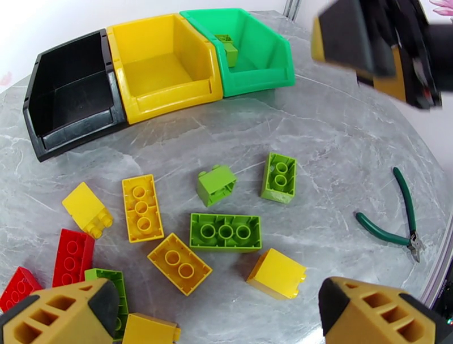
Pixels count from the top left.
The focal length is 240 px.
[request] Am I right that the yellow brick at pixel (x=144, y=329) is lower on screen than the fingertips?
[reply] yes
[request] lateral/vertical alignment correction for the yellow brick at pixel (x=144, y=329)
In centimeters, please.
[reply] left 6.2 cm / down 8.9 cm
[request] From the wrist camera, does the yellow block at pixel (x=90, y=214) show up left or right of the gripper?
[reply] left
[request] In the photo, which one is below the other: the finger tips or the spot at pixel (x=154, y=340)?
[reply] the spot at pixel (x=154, y=340)
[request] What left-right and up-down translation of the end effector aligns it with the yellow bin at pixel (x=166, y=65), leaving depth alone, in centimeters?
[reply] left 8.8 cm / up 8.6 cm
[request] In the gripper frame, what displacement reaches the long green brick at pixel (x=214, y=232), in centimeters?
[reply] left 0.7 cm / down 5.4 cm / forward 10.5 cm
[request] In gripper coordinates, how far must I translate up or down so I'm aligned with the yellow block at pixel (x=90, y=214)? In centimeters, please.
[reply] down 3.2 cm
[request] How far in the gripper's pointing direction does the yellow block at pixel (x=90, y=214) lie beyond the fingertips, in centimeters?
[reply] 9.6 cm
